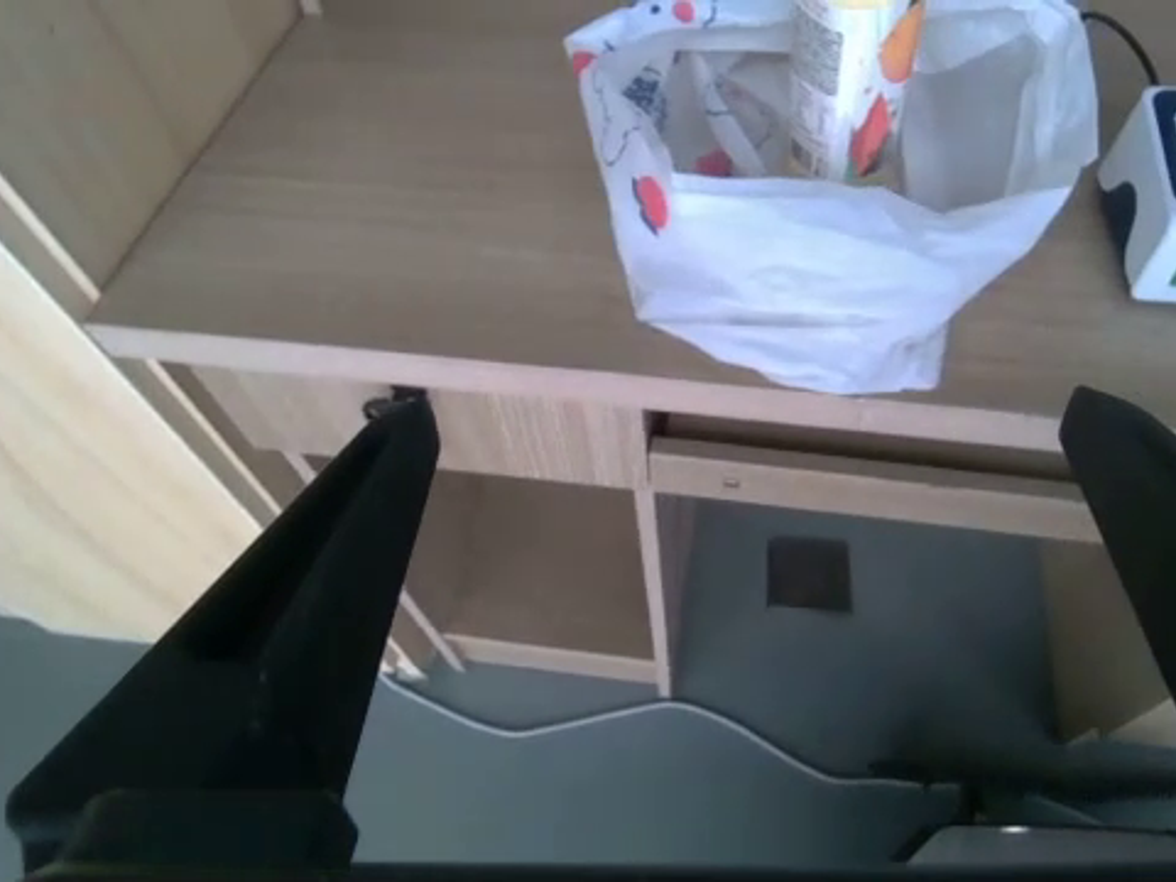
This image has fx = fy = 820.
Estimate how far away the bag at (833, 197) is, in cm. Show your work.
Physical span ≈ 22.9 cm
Edge pixels: (608, 197), (1066, 197)
Span in the image = 1066 − 608 = 458 px
Distance = focal length × physical span ÷ span in the image = 820 × 22.9 ÷ 458 = 41.0 cm
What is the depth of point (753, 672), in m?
1.07
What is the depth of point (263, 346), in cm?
45.4
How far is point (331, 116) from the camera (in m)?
0.56
